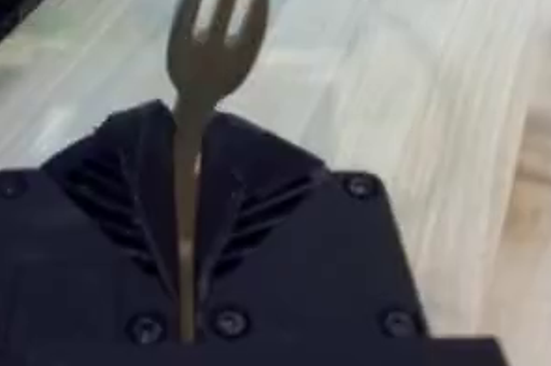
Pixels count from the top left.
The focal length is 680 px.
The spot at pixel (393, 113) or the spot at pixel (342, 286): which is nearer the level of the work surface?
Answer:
the spot at pixel (393, 113)
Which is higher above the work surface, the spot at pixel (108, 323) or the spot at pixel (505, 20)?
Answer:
the spot at pixel (108, 323)
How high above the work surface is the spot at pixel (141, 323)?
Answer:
5.6 inches
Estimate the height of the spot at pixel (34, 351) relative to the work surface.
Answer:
5.9 inches
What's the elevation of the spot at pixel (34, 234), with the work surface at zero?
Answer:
5.6 inches
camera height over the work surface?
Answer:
9.3 inches
